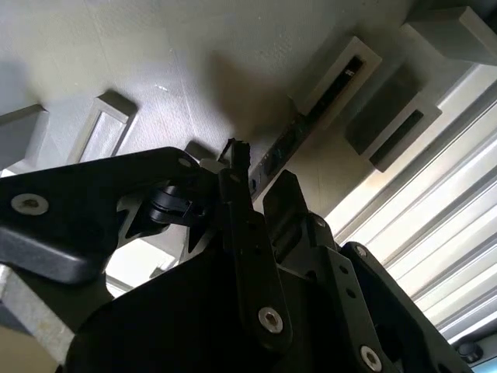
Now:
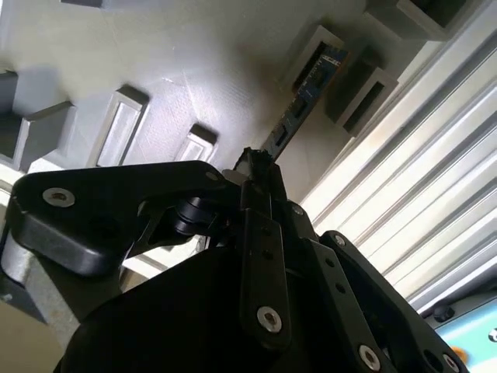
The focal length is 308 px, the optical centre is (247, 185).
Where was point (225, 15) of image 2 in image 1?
[236, 15]
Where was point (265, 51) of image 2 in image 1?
[281, 62]
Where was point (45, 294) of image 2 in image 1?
on the gripper
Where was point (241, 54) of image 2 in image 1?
[251, 64]
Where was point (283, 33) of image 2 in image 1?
[305, 42]
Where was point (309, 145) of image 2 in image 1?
[323, 174]
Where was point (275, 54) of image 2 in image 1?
[292, 66]
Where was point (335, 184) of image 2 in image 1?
[348, 218]
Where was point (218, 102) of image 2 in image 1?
[220, 118]
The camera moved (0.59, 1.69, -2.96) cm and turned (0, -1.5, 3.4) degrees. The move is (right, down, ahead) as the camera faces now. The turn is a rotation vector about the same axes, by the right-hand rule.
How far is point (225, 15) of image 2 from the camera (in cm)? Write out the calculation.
Match in image 1: (236, 15)
Lens distortion: small
Corrected for the turn = (236, 15) rotated by (0, 1.5, -3.4) degrees = (234, 16)
Parallax in x = 234 - 225 = 9 px, too small to triangulate
Estimated depth ~ 16.3 cm
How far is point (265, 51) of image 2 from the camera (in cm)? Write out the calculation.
Match in image 1: (281, 62)
Lens distortion: small
Corrected for the turn = (281, 62) rotated by (0, 1.5, -3.4) degrees = (282, 60)
Parallax in x = 282 - 265 = 17 px
Pixels from centre = 282 - 247 = 35 px
Depth = (focal length * move right - pixels from centre * move ahead) / parallax = (308 * 0.59 - 35 * (-2.96)) / 17 = (181.72 - (-103.6)) / 17 = 285.32 / 17 = 16.8 cm
